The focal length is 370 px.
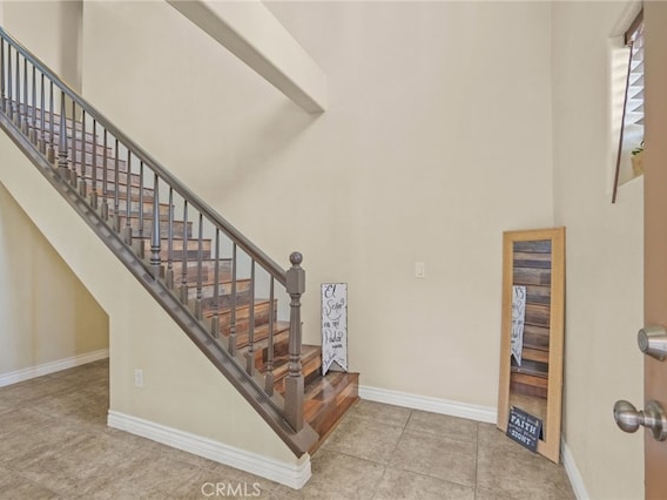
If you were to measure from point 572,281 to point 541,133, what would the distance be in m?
1.10

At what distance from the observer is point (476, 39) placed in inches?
112

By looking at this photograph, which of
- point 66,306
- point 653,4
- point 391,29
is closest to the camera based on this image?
point 653,4

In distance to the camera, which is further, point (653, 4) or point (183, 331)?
point (183, 331)

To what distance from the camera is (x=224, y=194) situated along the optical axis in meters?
3.77

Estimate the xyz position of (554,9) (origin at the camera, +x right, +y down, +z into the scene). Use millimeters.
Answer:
(1491, -1624, 2537)

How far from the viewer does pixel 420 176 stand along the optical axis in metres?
3.03

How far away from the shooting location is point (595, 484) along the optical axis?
1.70 m

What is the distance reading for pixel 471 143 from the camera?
9.43ft

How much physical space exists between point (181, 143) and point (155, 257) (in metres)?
1.95

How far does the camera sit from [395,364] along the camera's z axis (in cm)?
312

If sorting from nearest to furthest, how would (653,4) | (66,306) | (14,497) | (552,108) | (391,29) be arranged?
1. (653,4)
2. (14,497)
3. (552,108)
4. (391,29)
5. (66,306)

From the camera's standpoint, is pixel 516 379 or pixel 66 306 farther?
pixel 66 306

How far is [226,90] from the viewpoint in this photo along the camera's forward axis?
3.72m

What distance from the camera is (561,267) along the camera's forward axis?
2403 millimetres

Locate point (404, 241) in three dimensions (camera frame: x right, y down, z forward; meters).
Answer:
(0.59, -0.07, 3.08)

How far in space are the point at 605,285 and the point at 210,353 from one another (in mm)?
2089

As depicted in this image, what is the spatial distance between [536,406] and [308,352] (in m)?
1.70

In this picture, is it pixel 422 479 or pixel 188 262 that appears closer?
pixel 422 479

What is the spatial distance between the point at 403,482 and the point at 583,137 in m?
2.10

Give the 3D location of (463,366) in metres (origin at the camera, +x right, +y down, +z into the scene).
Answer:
(1.01, 0.91, 2.90)

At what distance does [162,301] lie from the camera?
240cm

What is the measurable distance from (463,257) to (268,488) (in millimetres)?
2066
